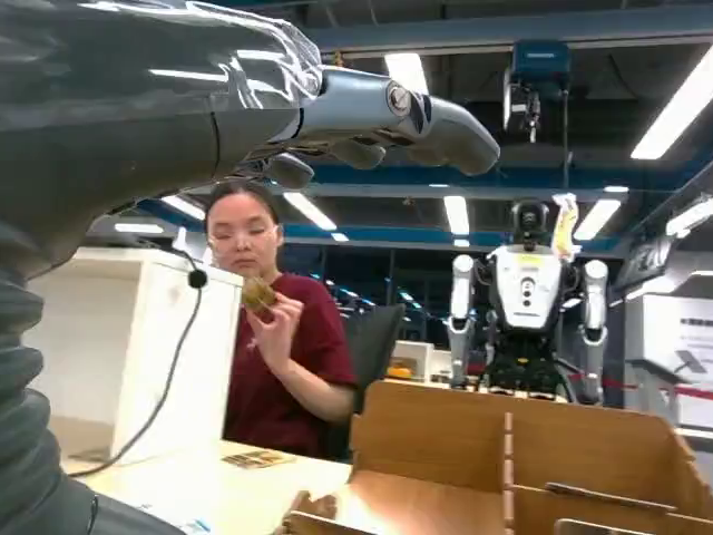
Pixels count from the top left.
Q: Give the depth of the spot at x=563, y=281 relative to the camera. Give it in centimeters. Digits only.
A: 201.2
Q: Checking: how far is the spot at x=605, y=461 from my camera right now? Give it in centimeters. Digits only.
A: 29.9
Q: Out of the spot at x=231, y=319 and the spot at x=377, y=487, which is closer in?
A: spot at x=377, y=487
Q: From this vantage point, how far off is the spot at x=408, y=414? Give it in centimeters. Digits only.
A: 33.7
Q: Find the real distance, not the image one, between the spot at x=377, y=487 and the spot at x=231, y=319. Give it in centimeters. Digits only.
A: 46.1
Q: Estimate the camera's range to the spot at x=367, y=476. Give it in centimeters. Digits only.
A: 33.2
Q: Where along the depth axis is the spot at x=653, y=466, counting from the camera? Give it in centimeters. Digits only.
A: 29.2
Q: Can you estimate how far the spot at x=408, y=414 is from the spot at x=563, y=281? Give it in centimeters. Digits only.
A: 187.7
